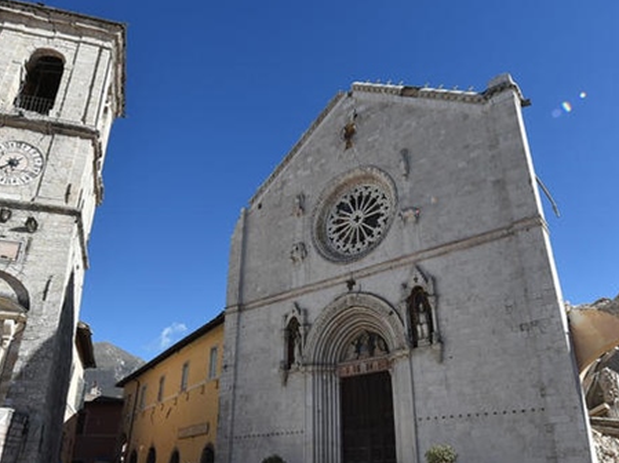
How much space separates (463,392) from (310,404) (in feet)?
14.3

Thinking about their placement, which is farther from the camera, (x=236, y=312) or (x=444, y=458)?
(x=236, y=312)

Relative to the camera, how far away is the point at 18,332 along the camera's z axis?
1402 centimetres

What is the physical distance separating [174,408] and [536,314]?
15.6 metres

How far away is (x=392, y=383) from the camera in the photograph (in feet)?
42.1

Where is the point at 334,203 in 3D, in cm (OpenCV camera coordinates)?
(86, -90, 1663)

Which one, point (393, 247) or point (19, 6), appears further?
point (19, 6)

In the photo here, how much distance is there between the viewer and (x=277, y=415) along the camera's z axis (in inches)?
556

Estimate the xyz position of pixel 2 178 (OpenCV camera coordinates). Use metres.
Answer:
(-10.08, -1.70, 16.59)

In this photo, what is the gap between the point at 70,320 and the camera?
16.8 meters

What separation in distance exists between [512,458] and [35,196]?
1571 cm

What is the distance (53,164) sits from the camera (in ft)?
56.1

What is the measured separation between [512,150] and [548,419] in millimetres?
6603

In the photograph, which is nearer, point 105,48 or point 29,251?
point 29,251

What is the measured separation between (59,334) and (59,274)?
1.78m

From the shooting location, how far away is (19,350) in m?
13.7

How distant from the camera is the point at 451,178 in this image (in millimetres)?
13777

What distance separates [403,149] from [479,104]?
97.2 inches

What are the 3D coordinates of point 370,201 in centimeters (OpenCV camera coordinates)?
(194, -90, 1573)

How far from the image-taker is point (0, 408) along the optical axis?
11960 millimetres

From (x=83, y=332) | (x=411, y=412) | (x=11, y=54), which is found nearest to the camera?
(x=411, y=412)

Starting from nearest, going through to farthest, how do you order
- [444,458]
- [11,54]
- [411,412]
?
[444,458]
[411,412]
[11,54]

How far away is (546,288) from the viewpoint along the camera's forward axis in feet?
35.4
